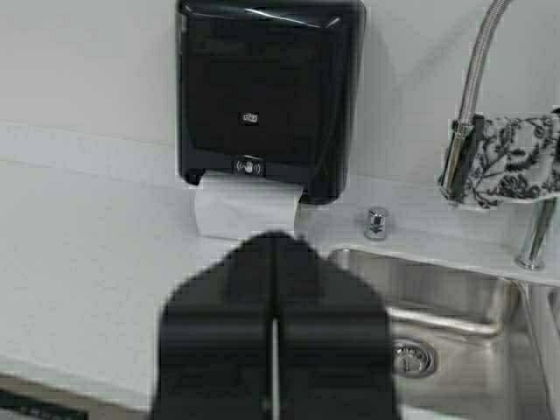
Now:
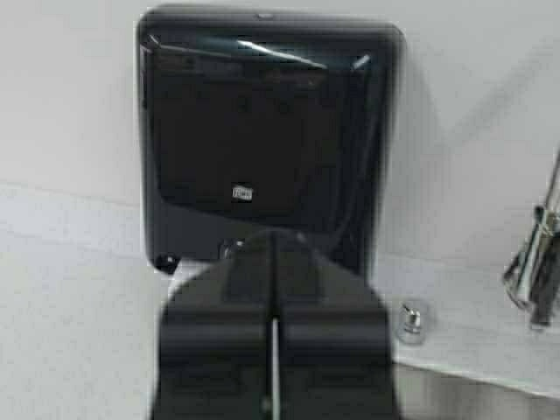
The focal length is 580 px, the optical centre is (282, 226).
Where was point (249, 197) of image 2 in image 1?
[255, 120]
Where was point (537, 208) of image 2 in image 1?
[454, 122]
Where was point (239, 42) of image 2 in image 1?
[246, 9]
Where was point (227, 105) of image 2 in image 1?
[239, 55]
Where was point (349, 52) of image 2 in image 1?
[323, 15]
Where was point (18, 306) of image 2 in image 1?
[81, 216]
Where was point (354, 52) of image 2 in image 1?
[327, 14]
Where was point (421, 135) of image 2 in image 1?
[381, 81]
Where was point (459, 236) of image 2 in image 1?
[412, 159]
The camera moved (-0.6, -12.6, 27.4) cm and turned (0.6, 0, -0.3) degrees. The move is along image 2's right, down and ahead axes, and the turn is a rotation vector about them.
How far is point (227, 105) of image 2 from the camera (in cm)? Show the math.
Same point in image 1: (239, 55)
Lens distortion: small
With the camera's turn undone = (239, 55) rotated by (-0.6, 0, 0.3) degrees = (240, 61)
Shift in y = 61 − 105 = -44 px
Pixels from centre = 61 − 226 = -165 px
Depth = (focal length × move down − pixels from centre × move ahead) ÷ shift = (580 × (-12.6) − (-165) × 27.4) ÷ (-44) = (-7308 − (-4521)) ÷ (-44) = -2787 ÷ (-44) = 63.3 cm
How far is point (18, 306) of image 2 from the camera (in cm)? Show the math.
Same point in image 1: (81, 216)
Lens distortion: small
With the camera's turn undone = (81, 216) rotated by (-0.6, 0, 0.3) degrees = (81, 221)
Shift in y = 221 − 306 = -85 px
Pixels from centre = 221 − 226 = -5 px
Depth = (focal length × move down − pixels from centre × move ahead) ÷ shift = (580 × (-12.6) − (-5) × 27.4) ÷ (-85) = (-7308 − (-137)) ÷ (-85) = -7171 ÷ (-85) = 84.4 cm
